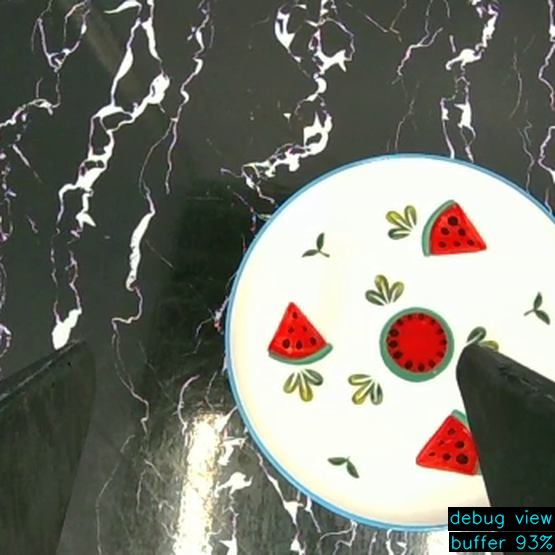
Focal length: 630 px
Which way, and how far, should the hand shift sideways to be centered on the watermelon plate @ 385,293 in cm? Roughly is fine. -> right by 5 centimeters
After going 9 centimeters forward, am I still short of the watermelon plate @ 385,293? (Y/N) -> Y
